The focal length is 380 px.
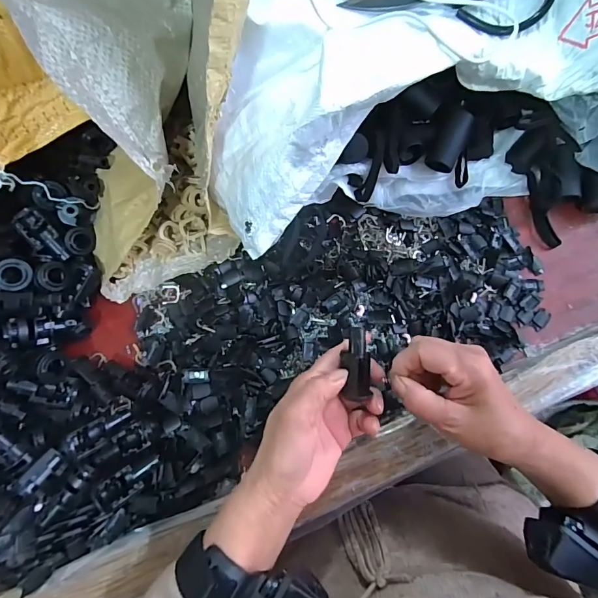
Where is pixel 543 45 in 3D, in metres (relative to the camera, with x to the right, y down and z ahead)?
(0.241, -0.249, 0.342)

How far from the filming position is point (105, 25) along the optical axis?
267 mm

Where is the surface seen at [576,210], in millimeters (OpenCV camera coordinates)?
(316, -102, 413)

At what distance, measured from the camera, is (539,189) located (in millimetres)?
408

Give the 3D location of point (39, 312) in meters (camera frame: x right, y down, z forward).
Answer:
(-0.228, 0.010, 0.352)

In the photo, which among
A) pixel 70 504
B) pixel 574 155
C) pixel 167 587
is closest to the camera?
pixel 167 587

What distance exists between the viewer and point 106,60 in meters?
0.268

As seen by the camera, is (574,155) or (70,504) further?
(574,155)

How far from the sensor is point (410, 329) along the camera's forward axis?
14.95 inches

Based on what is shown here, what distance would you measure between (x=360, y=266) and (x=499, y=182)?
0.650ft

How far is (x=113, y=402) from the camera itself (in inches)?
14.66

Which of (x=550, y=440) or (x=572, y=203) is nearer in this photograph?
(x=550, y=440)

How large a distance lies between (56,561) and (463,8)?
611 mm

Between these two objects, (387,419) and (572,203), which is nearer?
(387,419)

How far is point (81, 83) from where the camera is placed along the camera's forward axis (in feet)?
0.845

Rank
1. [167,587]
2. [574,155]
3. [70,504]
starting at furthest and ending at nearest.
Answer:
[574,155] → [70,504] → [167,587]

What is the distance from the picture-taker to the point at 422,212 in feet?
1.318

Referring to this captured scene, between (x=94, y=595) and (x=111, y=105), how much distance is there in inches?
14.83

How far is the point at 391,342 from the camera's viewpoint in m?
0.377

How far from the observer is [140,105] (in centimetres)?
29.1

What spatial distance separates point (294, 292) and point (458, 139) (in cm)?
23.4

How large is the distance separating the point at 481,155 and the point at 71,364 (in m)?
0.473

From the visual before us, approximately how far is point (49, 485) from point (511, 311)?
0.446 meters
